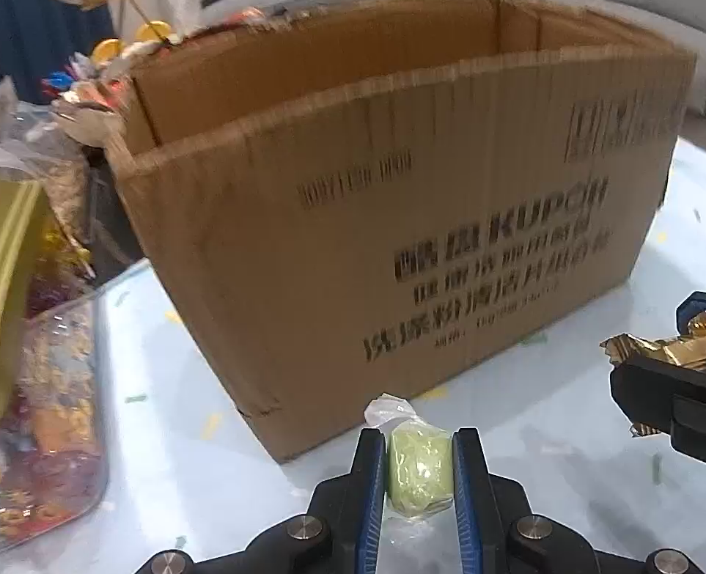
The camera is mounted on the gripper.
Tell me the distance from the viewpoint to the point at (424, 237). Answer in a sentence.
I'd estimate 14.4cm.
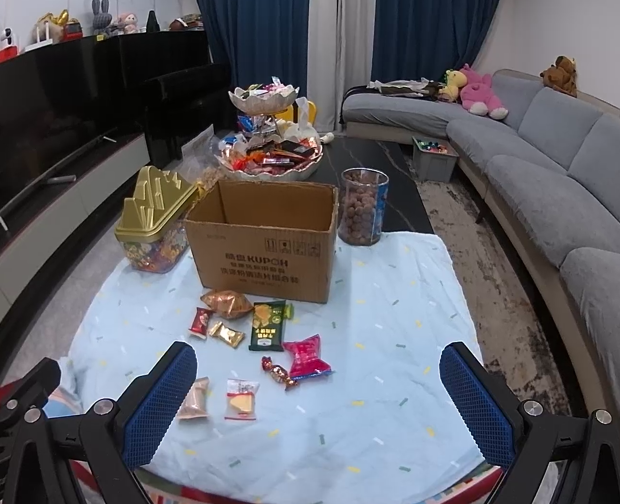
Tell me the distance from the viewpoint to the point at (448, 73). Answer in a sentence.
I'd estimate 210.5cm.
